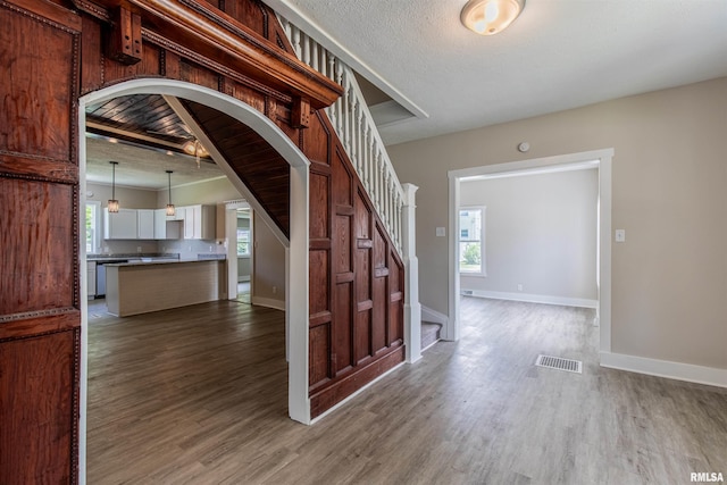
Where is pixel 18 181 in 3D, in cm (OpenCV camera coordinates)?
(-117, -21, 115)

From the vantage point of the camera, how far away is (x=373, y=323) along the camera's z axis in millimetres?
3004

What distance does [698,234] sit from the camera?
2.98 metres

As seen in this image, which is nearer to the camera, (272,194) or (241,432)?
(241,432)

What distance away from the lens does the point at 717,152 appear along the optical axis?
2906 mm

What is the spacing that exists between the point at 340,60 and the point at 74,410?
2635 millimetres

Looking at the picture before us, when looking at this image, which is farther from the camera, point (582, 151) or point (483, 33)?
point (582, 151)

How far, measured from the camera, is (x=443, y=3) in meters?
1.98

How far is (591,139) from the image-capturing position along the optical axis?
11.1 feet

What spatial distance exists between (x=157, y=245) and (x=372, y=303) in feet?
25.7

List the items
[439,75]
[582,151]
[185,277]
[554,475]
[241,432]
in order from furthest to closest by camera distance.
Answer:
1. [185,277]
2. [582,151]
3. [439,75]
4. [241,432]
5. [554,475]

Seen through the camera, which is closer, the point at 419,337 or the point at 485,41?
the point at 485,41

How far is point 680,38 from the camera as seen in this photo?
2285 mm

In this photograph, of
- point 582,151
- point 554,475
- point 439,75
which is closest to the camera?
point 554,475

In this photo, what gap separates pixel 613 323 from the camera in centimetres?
332

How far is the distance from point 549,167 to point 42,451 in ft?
14.1

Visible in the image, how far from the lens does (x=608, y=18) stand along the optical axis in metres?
2.09

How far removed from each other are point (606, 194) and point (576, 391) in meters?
1.89

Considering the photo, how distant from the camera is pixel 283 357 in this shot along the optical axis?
363 centimetres

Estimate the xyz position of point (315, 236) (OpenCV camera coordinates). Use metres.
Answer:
(-0.34, -0.04, 2.41)

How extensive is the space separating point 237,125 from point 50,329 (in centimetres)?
178

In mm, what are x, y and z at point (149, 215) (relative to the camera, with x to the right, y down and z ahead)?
(-5048, -643, 7996)

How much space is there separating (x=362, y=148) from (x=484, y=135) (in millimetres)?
1774
